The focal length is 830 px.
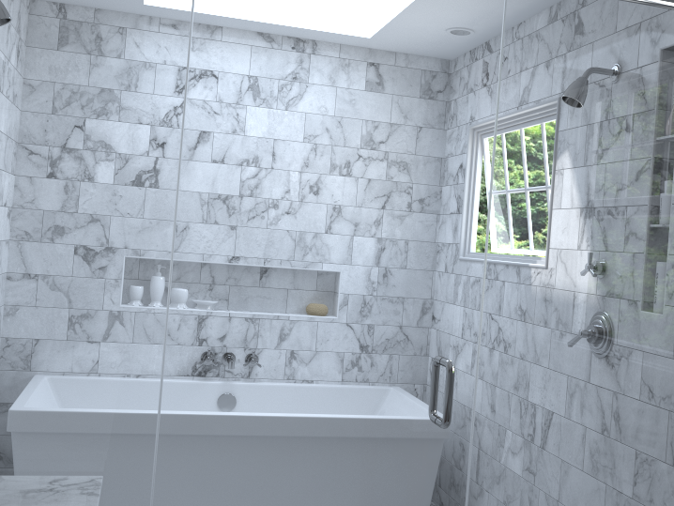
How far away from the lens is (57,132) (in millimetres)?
6587

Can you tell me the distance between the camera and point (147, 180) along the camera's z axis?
649 cm

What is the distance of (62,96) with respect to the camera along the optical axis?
22.0 feet

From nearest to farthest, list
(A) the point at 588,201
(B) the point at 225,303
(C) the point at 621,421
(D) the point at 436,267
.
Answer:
(C) the point at 621,421
(A) the point at 588,201
(B) the point at 225,303
(D) the point at 436,267

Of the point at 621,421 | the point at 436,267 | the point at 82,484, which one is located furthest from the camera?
the point at 436,267

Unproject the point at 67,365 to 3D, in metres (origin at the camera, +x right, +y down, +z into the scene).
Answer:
(-1.87, 0.78, 5.90)

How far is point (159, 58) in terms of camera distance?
6.92 m

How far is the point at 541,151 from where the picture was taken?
21.0 ft

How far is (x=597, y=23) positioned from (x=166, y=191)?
143 inches

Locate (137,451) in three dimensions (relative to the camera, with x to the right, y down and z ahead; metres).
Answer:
(-1.18, 1.17, 5.01)

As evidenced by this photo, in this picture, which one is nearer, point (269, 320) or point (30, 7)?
point (269, 320)

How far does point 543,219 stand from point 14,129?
160 inches

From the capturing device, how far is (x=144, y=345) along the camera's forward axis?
19.6ft

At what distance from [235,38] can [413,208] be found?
2.12m

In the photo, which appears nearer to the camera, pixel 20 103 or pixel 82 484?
pixel 82 484

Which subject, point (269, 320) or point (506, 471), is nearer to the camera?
point (506, 471)

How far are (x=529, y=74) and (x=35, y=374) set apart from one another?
436cm

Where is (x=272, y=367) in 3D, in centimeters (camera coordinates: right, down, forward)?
(-46, 82, 601)

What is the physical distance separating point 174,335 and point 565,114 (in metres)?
3.34

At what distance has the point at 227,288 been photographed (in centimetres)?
629

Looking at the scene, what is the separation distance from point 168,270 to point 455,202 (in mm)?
2325

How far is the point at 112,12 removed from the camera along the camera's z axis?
7023 millimetres

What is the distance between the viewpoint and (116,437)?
16.5ft
